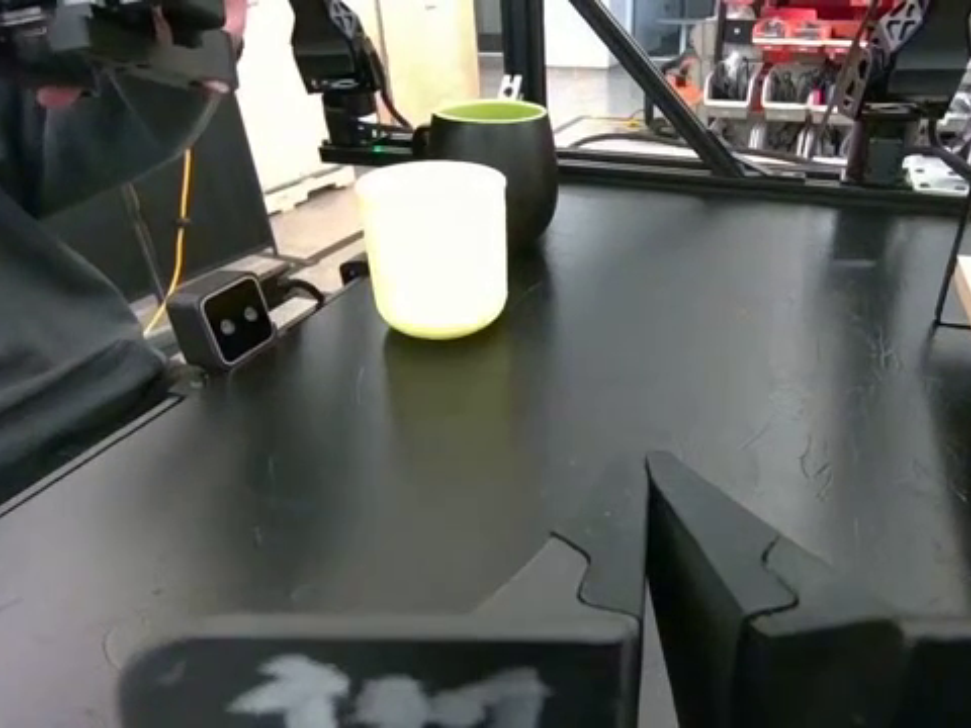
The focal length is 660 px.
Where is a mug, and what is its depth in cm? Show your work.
Pixel: (490, 132)
Endpoints: (454, 105), (554, 208)
Size in pixels = √((554 − 454)² + (208 − 105)²) = 144 px
Actual size ≈ 10.6 cm
Depth = focal length × actual size ÷ size in pixels = 660 × 10.6 ÷ 144 = 48.6 cm
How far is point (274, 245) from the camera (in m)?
2.781
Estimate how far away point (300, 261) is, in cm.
263.1
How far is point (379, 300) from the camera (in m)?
0.395
